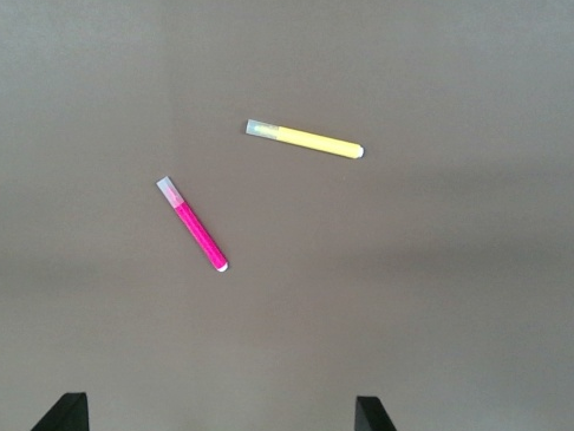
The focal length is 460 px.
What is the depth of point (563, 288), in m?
0.567
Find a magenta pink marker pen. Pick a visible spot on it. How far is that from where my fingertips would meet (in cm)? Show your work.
Where the fingertips would meet: pixel (226, 407), depth: about 16.4 cm
Magenta pink marker pen: pixel (165, 185), depth: about 53.0 cm
Ahead = object depth - fingertip depth = 53.0 - 16.4 = 36.6 cm
Right of the fingertips: about -9.4 cm
Down from the fingertips: about -12.4 cm
Total distance = sqrt(ahead^2 + right^2 + down^2) = sqrt(36.6^2 + (-9.4)^2 + (-12.4)^2) = 39.8 cm
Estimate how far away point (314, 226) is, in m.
0.546
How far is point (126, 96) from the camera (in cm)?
49.8
